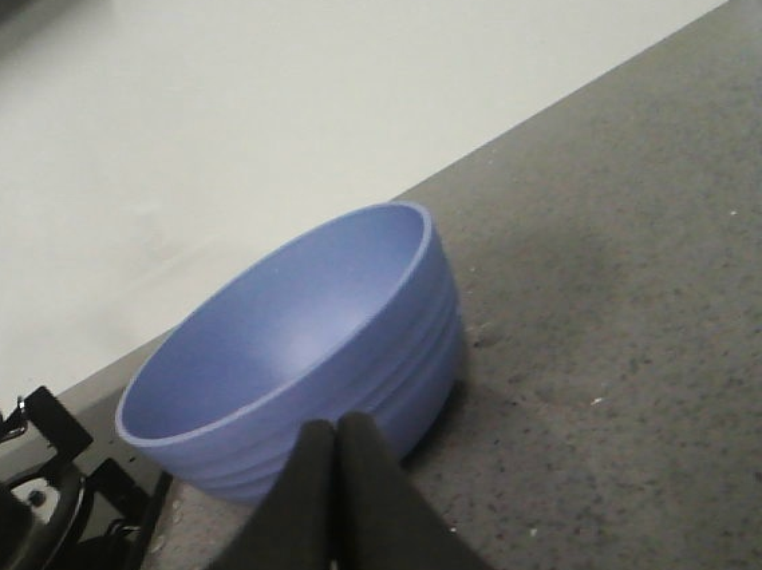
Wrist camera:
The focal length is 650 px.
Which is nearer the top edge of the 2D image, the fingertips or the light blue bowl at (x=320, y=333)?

the light blue bowl at (x=320, y=333)

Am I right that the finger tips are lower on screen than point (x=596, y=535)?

no

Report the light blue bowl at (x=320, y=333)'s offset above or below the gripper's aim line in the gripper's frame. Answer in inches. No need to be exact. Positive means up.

-3

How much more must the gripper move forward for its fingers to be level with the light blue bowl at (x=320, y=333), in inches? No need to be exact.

8

